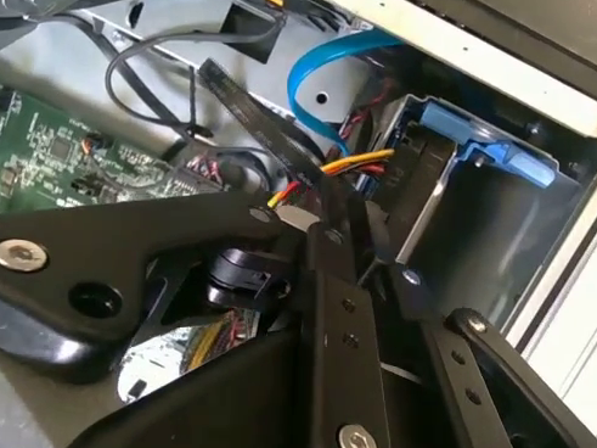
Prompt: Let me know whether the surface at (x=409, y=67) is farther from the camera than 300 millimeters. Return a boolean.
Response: False

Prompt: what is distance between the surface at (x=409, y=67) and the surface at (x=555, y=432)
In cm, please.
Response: 12.9 centimeters or so.

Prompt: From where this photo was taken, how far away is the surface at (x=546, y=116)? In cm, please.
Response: Maybe 14.7 centimeters.

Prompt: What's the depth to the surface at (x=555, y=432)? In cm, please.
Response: Depth: 8.5 centimeters.

